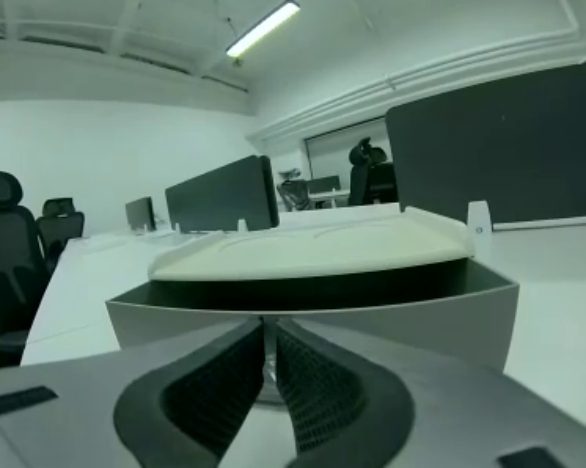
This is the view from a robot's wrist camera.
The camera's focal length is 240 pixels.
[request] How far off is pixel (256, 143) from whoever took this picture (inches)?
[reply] 175.7in
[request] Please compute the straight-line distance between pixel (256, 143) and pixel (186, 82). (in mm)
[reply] 1785mm
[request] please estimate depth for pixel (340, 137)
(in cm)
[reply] 383.0cm
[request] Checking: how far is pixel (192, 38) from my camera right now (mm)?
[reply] 2657mm
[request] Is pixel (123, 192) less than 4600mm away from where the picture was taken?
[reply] Yes
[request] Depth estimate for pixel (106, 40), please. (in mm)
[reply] 2113mm
